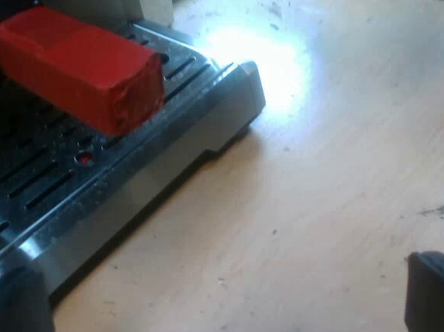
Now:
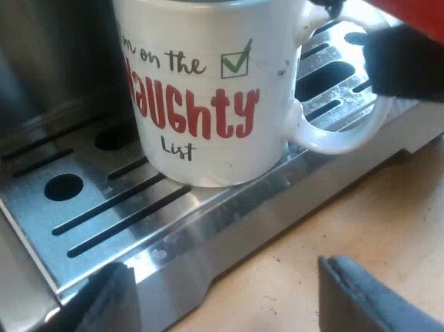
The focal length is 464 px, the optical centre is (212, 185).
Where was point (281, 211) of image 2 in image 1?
[102, 226]
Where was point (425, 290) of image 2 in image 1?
[237, 262]
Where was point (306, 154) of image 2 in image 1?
[115, 173]
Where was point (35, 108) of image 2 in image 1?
out of view
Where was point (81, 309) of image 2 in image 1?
on the gripper
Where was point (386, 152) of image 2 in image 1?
[194, 154]
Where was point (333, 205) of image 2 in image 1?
[162, 208]
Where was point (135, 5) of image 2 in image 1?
out of view
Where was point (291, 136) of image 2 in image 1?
moved
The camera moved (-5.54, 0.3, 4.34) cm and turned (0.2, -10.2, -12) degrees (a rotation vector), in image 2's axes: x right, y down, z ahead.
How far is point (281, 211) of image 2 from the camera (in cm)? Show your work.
In image 1: (102, 226)
Lens distortion: small
Corrected for the turn = (102, 226) rotated by (-0.2, 10.2, 12) degrees = (180, 212)
Disparity in x = 180 − 281 = -101 px
Pixels from centre = 180 − 212 = -32 px
Depth = (focal length × move right − pixels from centre × move ahead) / disparity = (464 × (-5.54) − (-32) × 4.34) / (-101) = (-2570.56 − (-138.88)) / (-101) = -2431.68 / (-101) = 24.1 cm
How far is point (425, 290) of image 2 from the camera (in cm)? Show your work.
In image 1: (237, 262)
Lens distortion: small
Corrected for the turn = (237, 262) rotated by (-0.2, 10.2, 12) degrees = (304, 278)
Disparity in x = 304 − 425 = -121 px
Pixels from centre = 304 − 212 = 92 px
Depth = (focal length × move right − pixels from centre × move ahead) / disparity = (464 × (-5.54) − 92 × 4.34) / (-121) = (-2570.56 − 399.28) / (-121) = -2969.84 / (-121) = 24.5 cm
